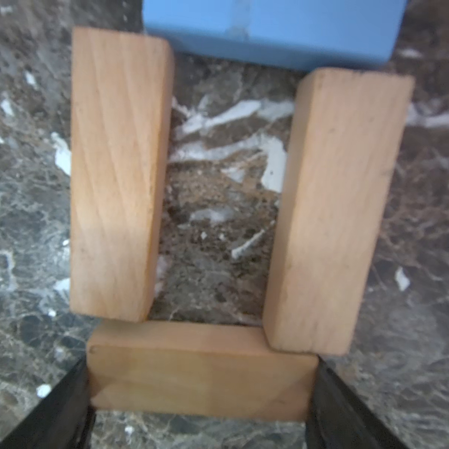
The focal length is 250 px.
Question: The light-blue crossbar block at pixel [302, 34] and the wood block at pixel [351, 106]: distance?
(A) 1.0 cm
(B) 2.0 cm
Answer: B

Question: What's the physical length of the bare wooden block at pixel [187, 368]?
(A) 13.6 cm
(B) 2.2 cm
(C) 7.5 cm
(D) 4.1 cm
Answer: C

